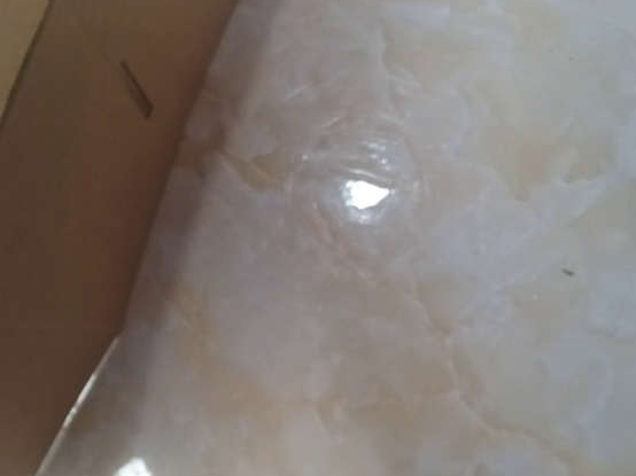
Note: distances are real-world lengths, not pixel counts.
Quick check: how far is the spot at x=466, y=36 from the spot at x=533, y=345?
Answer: 4.2 inches
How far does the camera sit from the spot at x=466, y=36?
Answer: 7.7 inches
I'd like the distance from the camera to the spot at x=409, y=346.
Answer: 6.9 inches
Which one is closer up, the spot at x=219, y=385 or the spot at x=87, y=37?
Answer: the spot at x=87, y=37
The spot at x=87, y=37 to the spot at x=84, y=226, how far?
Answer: 1.9 inches
